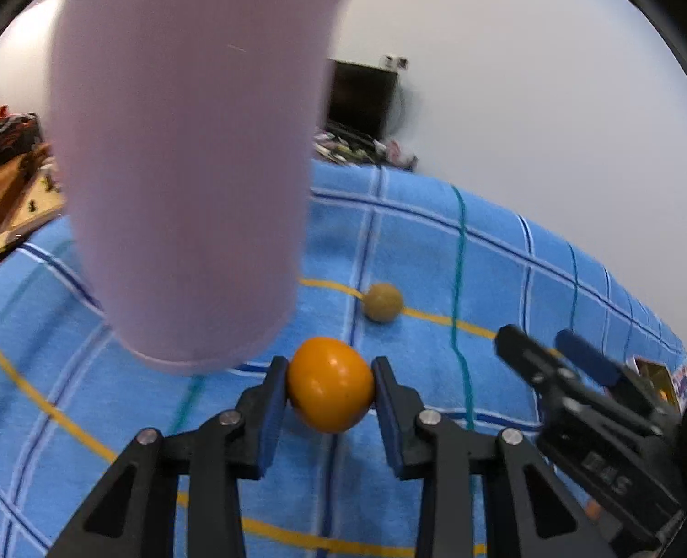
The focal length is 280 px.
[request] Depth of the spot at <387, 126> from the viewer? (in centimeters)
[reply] The camera is 147.9 centimeters from the spot at <387, 126>.
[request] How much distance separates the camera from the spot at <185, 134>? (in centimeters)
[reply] 6.9 centimeters from the camera.
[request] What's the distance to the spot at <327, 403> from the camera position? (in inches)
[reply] Roughly 3.6 inches from the viewpoint.
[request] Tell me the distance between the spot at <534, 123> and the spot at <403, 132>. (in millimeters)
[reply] Roughly 776 millimeters.
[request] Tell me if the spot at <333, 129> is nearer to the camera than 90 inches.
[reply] Yes
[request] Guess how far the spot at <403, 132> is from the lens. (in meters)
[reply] The camera is 1.461 meters from the spot at <403, 132>.
